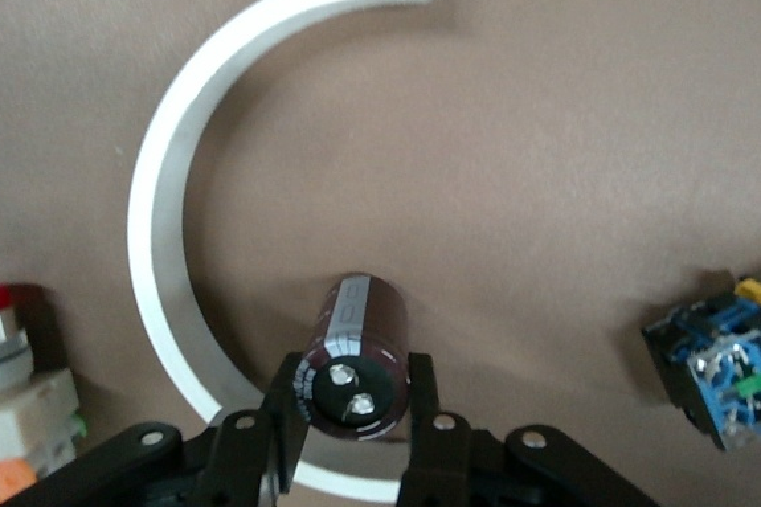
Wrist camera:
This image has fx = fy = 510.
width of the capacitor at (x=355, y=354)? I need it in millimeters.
26 millimeters
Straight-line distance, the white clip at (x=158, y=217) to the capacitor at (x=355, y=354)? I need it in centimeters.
7.2 centimeters
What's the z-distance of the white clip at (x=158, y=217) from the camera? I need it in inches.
5.9 inches
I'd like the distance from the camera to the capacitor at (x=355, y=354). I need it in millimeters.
126 millimeters
